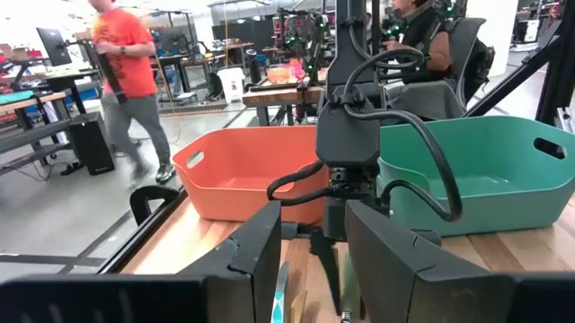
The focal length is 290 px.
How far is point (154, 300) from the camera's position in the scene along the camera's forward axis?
0.115ft

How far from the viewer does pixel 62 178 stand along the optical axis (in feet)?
10.510

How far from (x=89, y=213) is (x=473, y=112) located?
2.802m

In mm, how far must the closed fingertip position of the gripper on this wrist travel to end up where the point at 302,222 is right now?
373

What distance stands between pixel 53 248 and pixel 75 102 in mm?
2259

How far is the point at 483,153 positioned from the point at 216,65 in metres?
5.759

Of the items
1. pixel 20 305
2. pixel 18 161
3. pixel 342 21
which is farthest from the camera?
pixel 18 161

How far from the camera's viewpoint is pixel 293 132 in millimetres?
591

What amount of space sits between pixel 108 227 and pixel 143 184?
716 millimetres

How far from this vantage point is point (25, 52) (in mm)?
3816

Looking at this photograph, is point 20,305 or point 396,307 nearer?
point 20,305

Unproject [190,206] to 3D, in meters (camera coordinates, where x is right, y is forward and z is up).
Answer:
(-0.198, 0.579, -0.086)

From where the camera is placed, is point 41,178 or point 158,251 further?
point 41,178

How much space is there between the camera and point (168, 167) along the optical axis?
9.467 feet

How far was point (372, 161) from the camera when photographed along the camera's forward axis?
26.8cm

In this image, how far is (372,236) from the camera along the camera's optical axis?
0.079m

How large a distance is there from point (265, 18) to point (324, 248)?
5.307 m

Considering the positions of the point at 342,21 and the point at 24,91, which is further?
the point at 24,91

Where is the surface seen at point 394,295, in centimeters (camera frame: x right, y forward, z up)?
(2.5, 6.8, -3.1)

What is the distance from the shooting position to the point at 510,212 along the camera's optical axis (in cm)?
39.0

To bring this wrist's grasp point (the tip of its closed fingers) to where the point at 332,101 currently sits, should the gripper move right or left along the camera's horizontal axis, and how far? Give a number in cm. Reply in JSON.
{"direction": "right", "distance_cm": 3.2}

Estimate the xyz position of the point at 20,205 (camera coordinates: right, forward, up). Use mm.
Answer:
(-2523, 2698, -395)

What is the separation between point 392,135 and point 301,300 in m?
0.326

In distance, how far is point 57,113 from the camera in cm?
339.7

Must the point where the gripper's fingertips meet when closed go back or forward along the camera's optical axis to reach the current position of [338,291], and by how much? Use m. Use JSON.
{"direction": "forward", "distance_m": 0.219}

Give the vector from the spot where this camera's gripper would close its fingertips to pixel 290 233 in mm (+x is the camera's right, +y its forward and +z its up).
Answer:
(-9, 247, -67)

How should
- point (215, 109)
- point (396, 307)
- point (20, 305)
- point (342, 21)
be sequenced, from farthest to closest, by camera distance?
point (215, 109), point (342, 21), point (396, 307), point (20, 305)
